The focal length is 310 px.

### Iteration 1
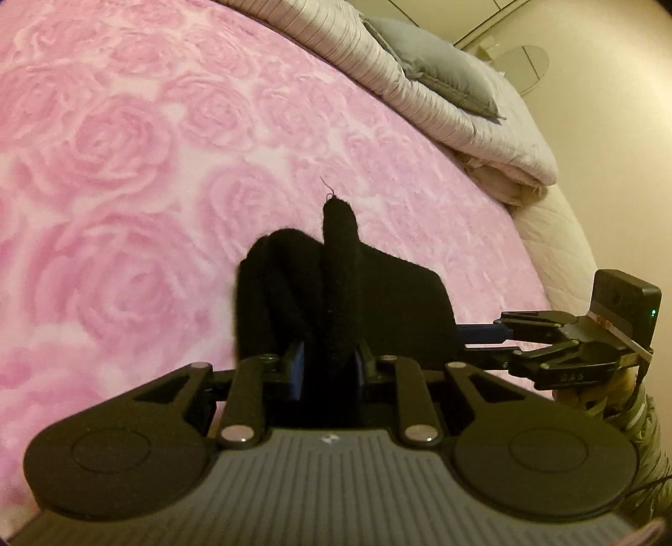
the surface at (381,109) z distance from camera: 65.8 centimeters.

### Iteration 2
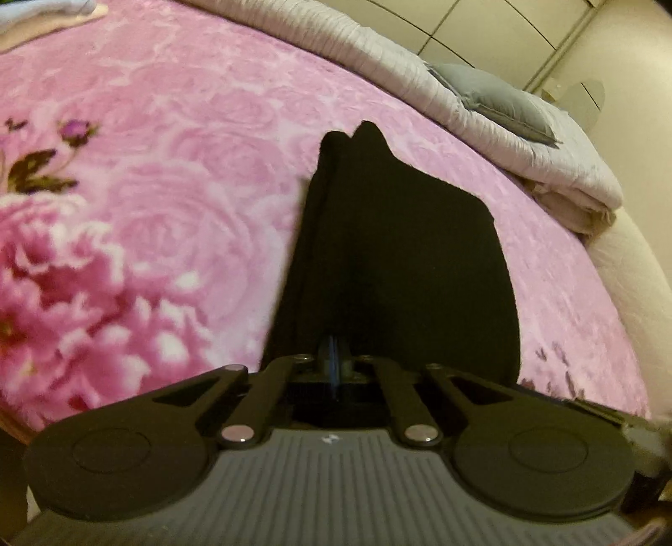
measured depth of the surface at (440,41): 171.5 centimeters.
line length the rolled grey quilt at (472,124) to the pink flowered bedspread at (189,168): 82.1 centimeters.
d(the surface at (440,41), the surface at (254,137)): 222.3 centimeters.
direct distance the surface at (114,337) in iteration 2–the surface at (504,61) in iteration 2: 269.5 centimeters.
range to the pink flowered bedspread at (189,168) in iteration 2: 22.7 centimeters.
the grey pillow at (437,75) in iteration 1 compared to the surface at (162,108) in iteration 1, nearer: The surface at (162,108) in iteration 1.
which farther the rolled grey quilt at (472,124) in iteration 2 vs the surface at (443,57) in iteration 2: The surface at (443,57) in iteration 2.
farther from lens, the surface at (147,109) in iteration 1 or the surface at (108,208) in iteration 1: The surface at (147,109) in iteration 1.
